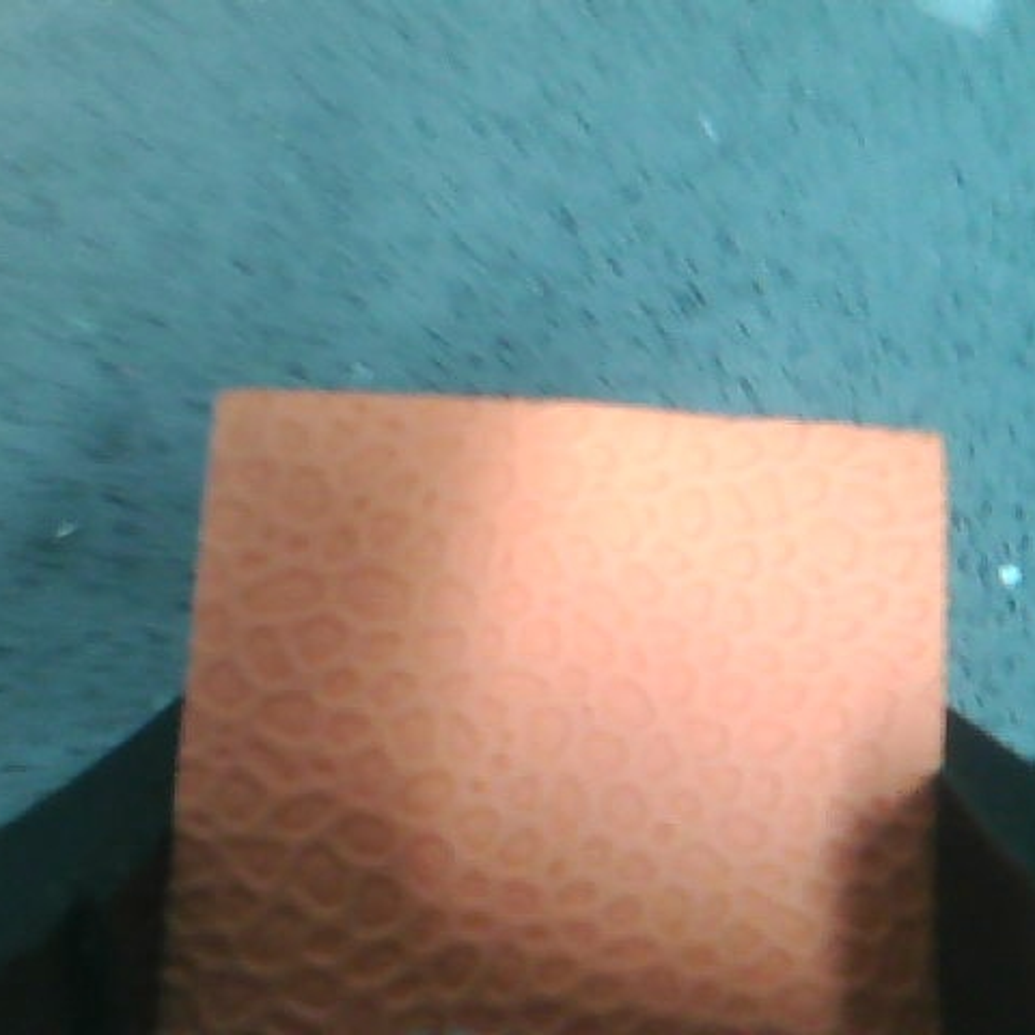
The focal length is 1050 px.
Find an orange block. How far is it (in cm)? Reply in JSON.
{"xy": [566, 691], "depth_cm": 8.4}
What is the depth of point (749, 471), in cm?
8.8
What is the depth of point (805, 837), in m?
0.08
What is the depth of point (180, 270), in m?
0.20
